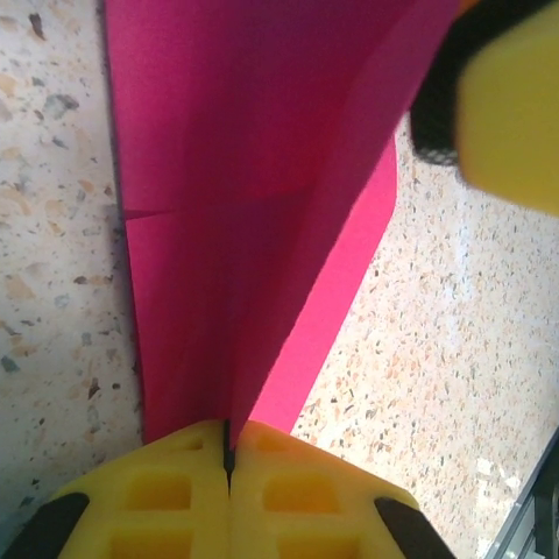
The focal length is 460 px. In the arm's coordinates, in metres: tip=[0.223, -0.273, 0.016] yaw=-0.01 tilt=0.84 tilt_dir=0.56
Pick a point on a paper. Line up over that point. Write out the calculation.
Paper: pixel (236, 175)
Spot straight below the gripper: (207, 434)
Error right in the picture ≈ 0.007 m
Error up in the picture ≈ 0.056 m
Picture right, in the arm's axes = (cos(yaw), sin(yaw)) = (cos(-0.01), sin(-0.01)) = (1.000, -0.010)
Picture up, in the arm's axes = (-sin(yaw), cos(yaw)) = (0.010, 1.000)
Move = error right × picture right + error up × picture up = 0.007 × (1.000, -0.010) + 0.056 × (0.010, 1.000) = (0.008, 0.056) m
Goal = tip + move = (0.223, -0.273) + (0.008, 0.056) = (0.231, -0.217) m
Distance to move = √(0.008² + 0.056²) = 0.057 m
Lined up before moving (within 0.02 m)? 0.057 ≥ 0.02, so no
